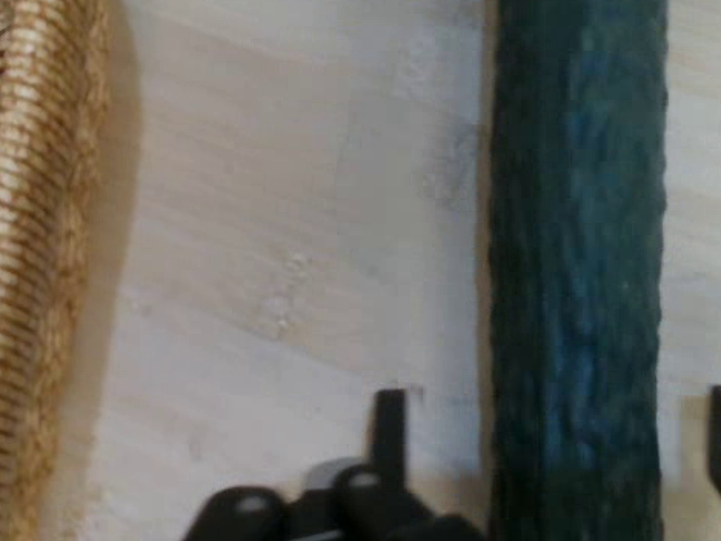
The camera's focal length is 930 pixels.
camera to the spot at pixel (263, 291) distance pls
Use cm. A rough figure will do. 24 cm
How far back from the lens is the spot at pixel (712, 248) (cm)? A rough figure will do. 22 cm
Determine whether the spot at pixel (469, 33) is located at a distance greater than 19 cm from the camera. Yes
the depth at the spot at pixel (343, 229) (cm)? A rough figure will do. 24 cm
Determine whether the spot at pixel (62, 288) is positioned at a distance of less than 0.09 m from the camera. No
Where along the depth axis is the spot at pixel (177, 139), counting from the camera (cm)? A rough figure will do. 25 cm
